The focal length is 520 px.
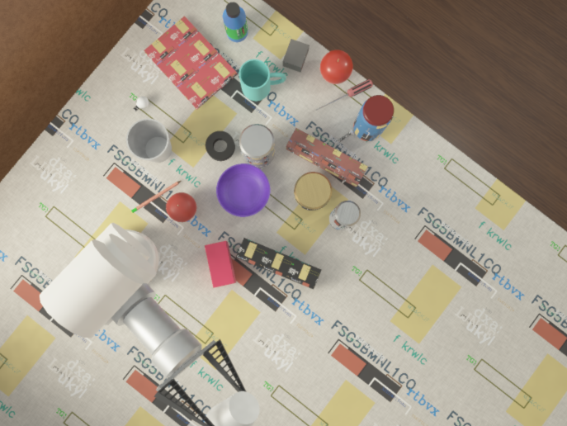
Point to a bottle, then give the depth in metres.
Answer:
(235, 22), 1.133 metres

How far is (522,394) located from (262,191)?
738 millimetres

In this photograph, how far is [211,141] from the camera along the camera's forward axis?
46.24 inches

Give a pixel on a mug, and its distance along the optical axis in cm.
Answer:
(257, 78), 120.5 cm

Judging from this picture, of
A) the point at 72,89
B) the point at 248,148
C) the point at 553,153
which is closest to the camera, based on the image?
the point at 248,148

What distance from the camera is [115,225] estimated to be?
1.052m

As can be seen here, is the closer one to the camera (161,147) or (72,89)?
(161,147)

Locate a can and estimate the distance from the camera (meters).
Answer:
(257, 145), 1.081 meters

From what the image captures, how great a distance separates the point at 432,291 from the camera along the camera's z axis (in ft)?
3.810

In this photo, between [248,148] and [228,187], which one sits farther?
[228,187]

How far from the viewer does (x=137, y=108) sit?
118.5 centimetres

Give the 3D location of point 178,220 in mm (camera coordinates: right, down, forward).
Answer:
(-230, 17, 1133)

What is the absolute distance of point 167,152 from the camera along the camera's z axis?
1139mm

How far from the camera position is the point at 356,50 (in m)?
1.879

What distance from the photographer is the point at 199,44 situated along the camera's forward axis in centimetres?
120.4

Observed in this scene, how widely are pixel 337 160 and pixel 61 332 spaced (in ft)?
2.374

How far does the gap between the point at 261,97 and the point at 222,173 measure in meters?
0.198

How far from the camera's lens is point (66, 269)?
2.567 ft

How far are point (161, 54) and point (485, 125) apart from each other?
3.941ft

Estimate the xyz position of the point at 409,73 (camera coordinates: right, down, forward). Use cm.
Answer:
(45.6, -50.6, 187.1)
